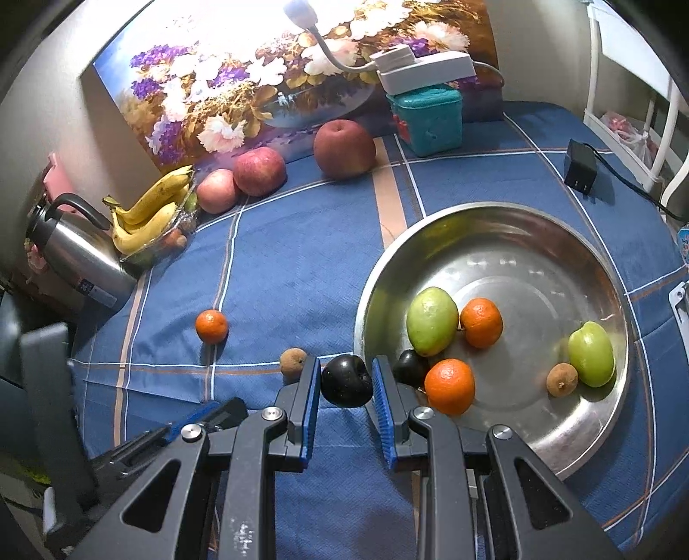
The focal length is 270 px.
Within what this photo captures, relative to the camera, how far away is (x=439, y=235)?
216mm

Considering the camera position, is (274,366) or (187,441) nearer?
(187,441)

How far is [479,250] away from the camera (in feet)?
0.710

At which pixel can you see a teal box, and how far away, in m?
(426, 118), 0.245 m

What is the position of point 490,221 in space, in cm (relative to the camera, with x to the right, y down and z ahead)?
(13.3, -6.8, 20.5)

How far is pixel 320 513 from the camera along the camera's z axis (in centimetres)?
16.1

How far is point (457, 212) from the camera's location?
0.680ft

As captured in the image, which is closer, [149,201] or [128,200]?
[149,201]

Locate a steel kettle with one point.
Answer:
(78, 254)

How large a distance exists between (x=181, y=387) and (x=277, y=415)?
253 millimetres

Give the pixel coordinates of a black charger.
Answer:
(579, 168)

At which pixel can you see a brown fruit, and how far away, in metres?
(562, 379), 0.133 metres

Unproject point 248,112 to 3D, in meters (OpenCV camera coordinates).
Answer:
(-0.141, -0.273, 0.304)

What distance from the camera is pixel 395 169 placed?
0.295 meters

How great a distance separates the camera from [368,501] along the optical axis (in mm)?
157

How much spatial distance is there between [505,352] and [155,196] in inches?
19.41

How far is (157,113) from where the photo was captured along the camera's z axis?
270 mm

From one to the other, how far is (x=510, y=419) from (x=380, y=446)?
102 mm

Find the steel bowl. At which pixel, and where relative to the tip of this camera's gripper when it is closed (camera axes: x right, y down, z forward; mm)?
(473,210), offset (114, -112, 76)

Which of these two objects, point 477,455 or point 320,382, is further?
point 320,382

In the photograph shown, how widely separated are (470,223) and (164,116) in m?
0.467

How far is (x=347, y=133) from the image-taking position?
266 millimetres
